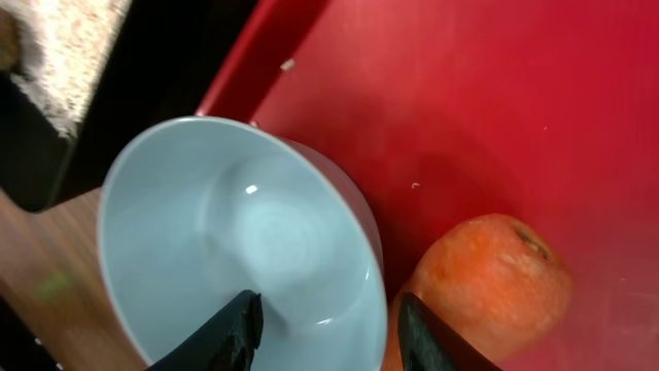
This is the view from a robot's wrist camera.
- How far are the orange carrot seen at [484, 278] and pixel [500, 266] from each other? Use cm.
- 0.6 cm
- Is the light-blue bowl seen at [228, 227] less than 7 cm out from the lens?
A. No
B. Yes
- A
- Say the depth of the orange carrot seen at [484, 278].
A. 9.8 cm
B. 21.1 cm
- A
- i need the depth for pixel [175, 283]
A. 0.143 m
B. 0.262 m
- A
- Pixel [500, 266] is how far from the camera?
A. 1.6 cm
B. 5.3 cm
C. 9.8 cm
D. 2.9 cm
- C
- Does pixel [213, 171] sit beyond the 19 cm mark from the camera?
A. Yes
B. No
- B
